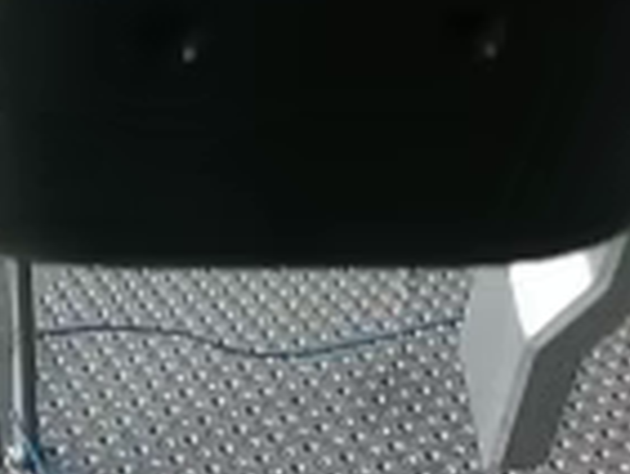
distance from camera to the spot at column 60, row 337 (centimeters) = 79.1
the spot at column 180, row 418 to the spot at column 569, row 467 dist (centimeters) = 20.4
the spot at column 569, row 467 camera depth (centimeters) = 71.6
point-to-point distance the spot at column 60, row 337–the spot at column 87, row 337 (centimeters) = 1.6
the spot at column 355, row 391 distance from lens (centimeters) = 76.4
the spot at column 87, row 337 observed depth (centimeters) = 79.4
